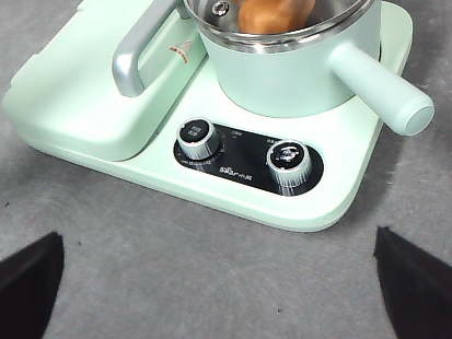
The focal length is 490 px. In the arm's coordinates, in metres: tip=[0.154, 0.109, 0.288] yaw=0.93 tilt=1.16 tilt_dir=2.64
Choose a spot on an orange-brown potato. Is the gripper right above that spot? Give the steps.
Orange-brown potato: at (279, 3)
Where the gripper would land: below the picture
Error right in the picture ≈ 0.013 m
Error up in the picture ≈ 0.295 m
Picture right, in the arm's axes = (cos(yaw), sin(yaw)) = (cos(0.93), sin(0.93)) = (0.598, 0.802)
Picture up, in the arm's axes = (-sin(yaw), cos(yaw)) = (-0.802, 0.598)
Move = error right · picture right + error up · picture up = 0.013 · (0.598, 0.802) + 0.295 · (-0.802, 0.598) = (-0.229, 0.187) m
Goal = tip + move = (0.154, 0.109) + (-0.229, 0.187) = (-0.075, 0.296) m
Length of the move = √((-0.229)² + 0.187²) = 0.296 m
Lined up (within 0.02 m)? 0.296 ≥ 0.02, so no
